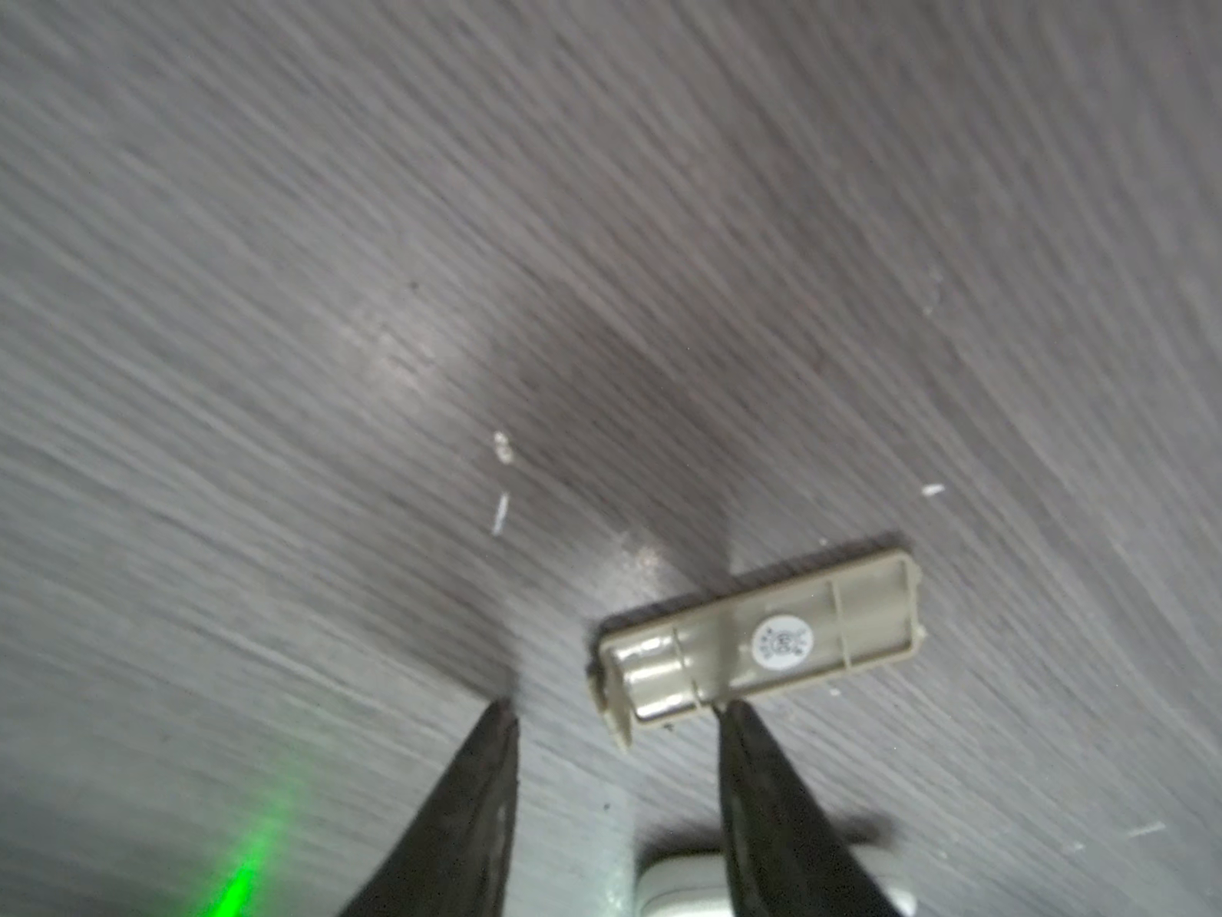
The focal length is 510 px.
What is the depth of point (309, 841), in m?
0.119
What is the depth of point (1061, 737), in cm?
11.5
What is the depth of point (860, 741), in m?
0.112
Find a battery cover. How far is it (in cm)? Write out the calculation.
Pixel: (760, 642)
Endpoints: (593, 698), (917, 593)
Apparent size = √((917 - 593)² + (698 - 593)²) = 341 px
Actual size ≈ 6.3 cm
Distance from the camera = focal length × actual size / apparent size = 510 × 6.3 / 341 = 9.4 cm
